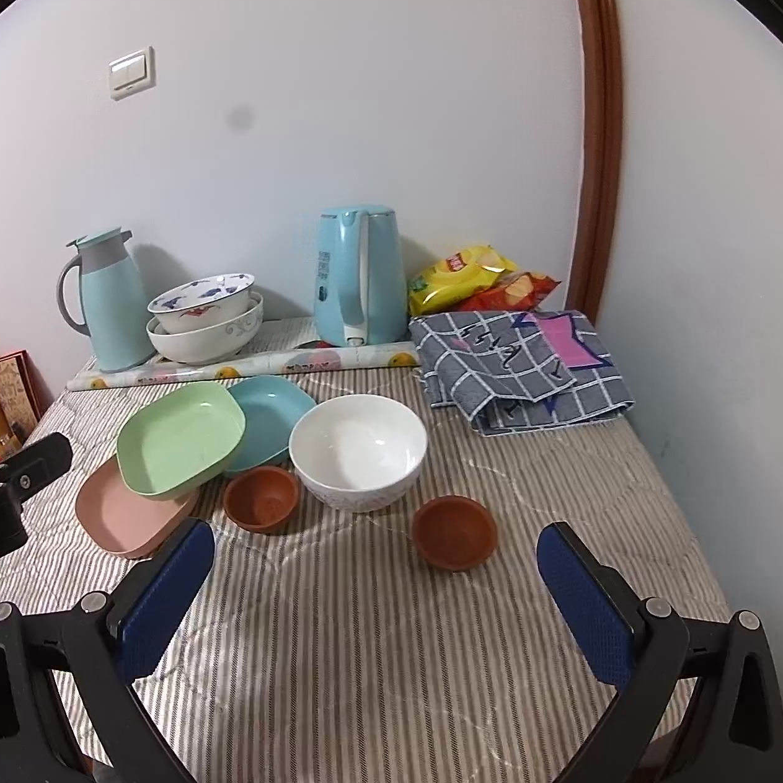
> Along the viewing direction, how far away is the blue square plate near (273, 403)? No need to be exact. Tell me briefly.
The depth is 46 centimeters.
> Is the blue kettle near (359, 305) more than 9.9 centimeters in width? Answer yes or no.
yes
